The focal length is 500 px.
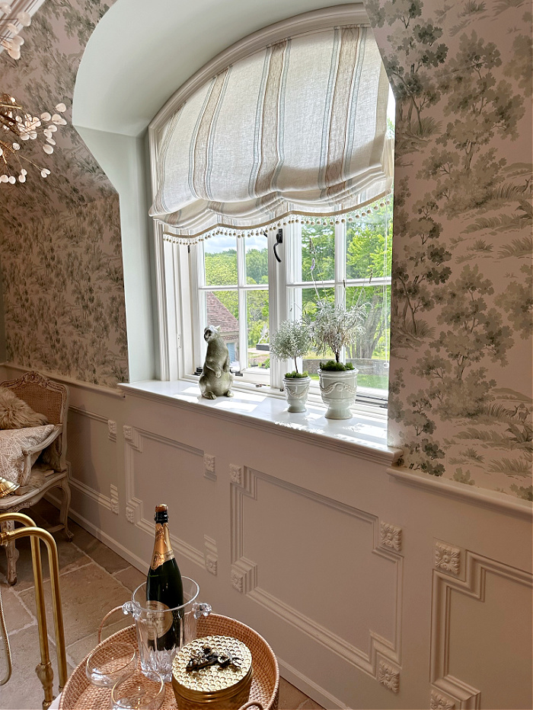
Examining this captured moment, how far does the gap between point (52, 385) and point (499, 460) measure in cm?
280

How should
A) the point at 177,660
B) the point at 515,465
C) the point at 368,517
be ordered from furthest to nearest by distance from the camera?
the point at 368,517
the point at 515,465
the point at 177,660

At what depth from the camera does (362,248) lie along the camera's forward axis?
2.03 meters

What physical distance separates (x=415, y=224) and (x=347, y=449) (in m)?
0.75

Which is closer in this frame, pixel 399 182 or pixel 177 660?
pixel 177 660

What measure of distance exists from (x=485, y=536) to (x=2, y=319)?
164 inches

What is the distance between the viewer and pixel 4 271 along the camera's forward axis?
414 cm

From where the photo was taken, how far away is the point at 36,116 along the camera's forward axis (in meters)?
2.69

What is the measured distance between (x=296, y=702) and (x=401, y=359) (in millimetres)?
1390

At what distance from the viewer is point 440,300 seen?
143 cm

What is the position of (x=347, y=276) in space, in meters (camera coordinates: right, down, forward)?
(0.34, -0.33, 2.10)

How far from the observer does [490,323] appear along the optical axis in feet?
4.35

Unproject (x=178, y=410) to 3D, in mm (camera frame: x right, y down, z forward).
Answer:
(-434, 274, 2461)

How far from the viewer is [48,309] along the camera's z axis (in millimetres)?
3566

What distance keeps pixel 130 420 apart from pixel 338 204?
170cm

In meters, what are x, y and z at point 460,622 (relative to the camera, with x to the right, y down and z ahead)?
(0.56, 0.77, 1.44)

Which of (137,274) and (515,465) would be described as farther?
(137,274)

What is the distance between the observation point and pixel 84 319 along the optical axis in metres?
3.17

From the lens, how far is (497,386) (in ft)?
4.34

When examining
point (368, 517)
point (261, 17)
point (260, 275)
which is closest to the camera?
point (368, 517)

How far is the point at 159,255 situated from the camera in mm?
2805

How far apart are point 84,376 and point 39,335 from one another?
30.8 inches

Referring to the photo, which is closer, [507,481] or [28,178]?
[507,481]
